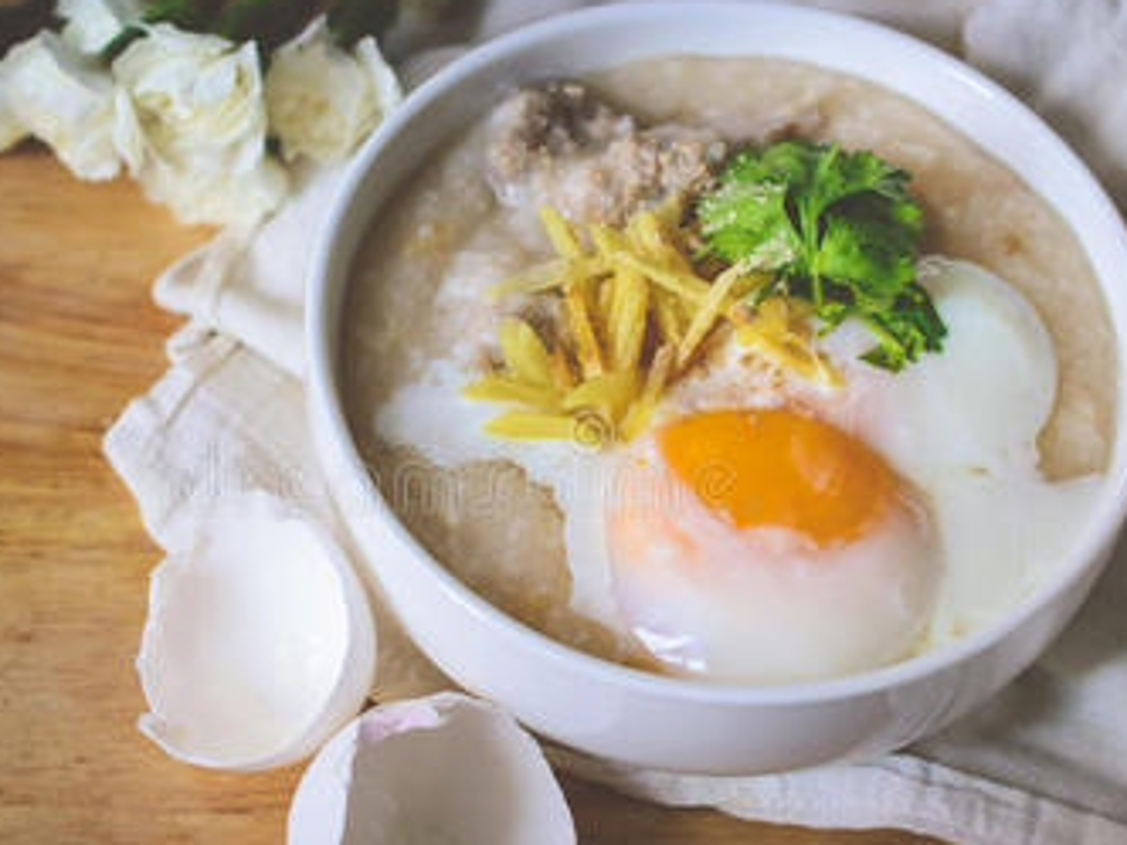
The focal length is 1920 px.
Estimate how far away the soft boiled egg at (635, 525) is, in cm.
35.4
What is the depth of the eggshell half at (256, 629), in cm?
37.7
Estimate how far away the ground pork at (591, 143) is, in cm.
39.4
